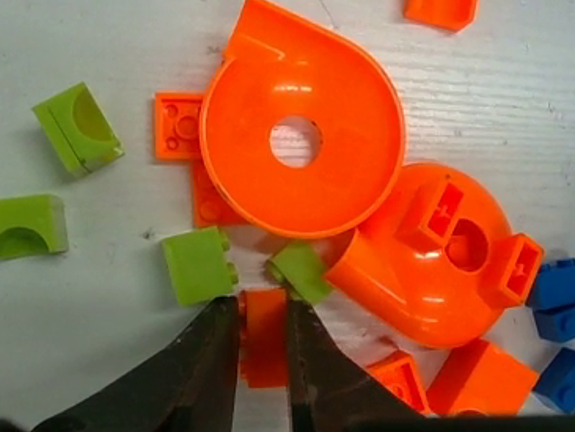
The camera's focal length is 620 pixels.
the orange dome at 440,255–the small orange brick at 263,346 distance: 4.8cm
which farther the orange dome at 440,255 or the spot at pixel 567,242: The spot at pixel 567,242
sensor-to-small orange brick at 263,346 distance: 14.8cm
lens-to-large orange disc at 330,96 distance: 14.7cm
the flat orange plate at 178,124 camera depth: 15.0cm
3D distance between the flat orange plate at 178,124 and the large orange disc at 330,96: 3.7cm
